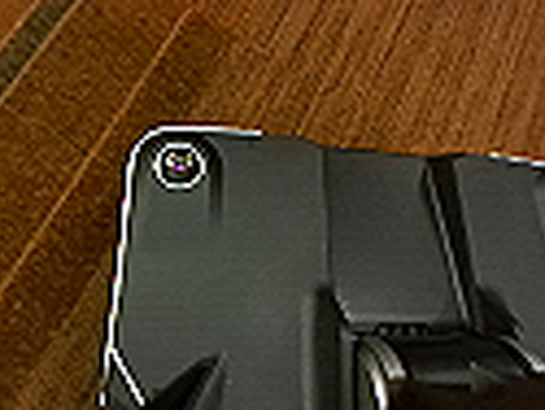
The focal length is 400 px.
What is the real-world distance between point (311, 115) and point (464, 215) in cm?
40.4

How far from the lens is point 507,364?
0.37 metres

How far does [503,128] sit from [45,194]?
0.97m

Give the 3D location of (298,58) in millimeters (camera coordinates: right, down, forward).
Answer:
(55, -308, 832)

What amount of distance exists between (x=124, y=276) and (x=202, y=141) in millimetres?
171

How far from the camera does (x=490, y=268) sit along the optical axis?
500mm

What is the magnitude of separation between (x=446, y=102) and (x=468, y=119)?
0.217ft

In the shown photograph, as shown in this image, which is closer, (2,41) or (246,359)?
(246,359)

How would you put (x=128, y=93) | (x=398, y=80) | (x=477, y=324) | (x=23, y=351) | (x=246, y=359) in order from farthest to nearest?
(x=398, y=80) → (x=128, y=93) → (x=23, y=351) → (x=477, y=324) → (x=246, y=359)

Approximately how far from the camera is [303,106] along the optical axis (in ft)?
2.68

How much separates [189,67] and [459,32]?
0.65 metres

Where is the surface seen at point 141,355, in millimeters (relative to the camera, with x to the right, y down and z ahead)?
(-129, 148, 394)

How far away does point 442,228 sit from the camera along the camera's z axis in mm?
526

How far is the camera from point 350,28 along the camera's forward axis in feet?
2.87

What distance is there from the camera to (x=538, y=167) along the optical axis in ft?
1.84

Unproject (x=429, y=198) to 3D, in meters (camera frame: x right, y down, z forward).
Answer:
(0.213, -0.009, 0.531)

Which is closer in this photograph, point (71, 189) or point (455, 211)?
point (455, 211)

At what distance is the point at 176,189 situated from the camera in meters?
0.44

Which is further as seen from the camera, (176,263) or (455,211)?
(455,211)

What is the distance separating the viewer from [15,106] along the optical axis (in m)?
0.69

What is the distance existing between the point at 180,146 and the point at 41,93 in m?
0.42

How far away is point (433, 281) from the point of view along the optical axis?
0.50 metres

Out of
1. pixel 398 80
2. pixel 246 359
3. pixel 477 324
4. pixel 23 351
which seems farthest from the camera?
pixel 398 80
